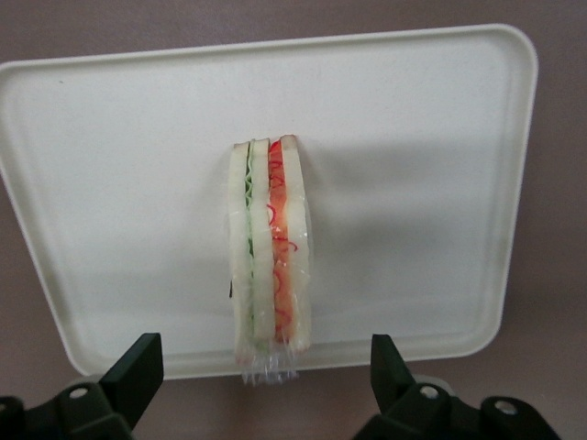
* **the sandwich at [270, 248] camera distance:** 0.199 meters.
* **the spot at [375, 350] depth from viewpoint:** 0.136 meters.
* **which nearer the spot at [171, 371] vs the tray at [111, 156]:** The tray at [111, 156].
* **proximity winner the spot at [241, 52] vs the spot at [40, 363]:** The spot at [241, 52].
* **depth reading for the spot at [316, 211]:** 0.277 meters.
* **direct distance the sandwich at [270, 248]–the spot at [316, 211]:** 0.087 meters.
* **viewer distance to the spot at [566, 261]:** 0.296 meters.
